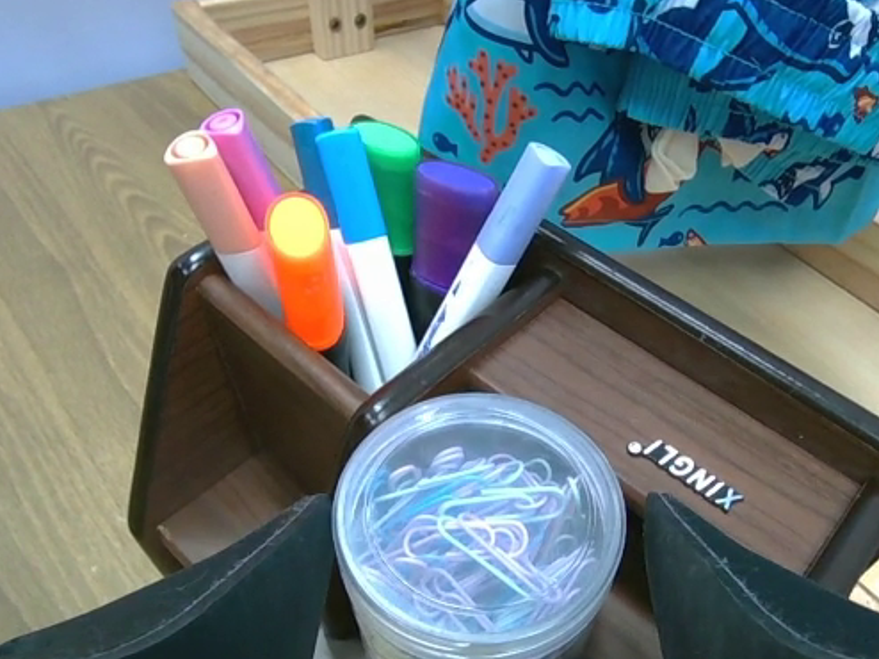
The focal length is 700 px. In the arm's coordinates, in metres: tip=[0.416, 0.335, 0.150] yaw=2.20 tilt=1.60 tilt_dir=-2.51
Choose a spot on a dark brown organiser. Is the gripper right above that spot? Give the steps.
Dark brown organiser: at (253, 424)
Where the gripper would land: (485, 511)
Gap right in the picture ≈ -0.076 m
Gap up in the picture ≈ 0.074 m
Picture right, in the arm's axes = (cos(yaw), sin(yaw)) = (cos(2.20), sin(2.20)) = (-0.589, 0.808)
Picture up, in the arm's axes = (-sin(yaw), cos(yaw)) = (-0.808, -0.589)
Move = gap right × picture right + gap up × picture up = -0.076 × (-0.589, 0.808) + 0.074 × (-0.808, -0.589) = (-0.015, -0.105) m
Target = tip + move = (0.416, 0.335) + (-0.015, -0.105) = (0.401, 0.230) m
Distance to move = √((-0.015)² + (-0.105)²) = 0.106 m
Lined up (within 0.02 m)? 0.106 ≥ 0.02, so no
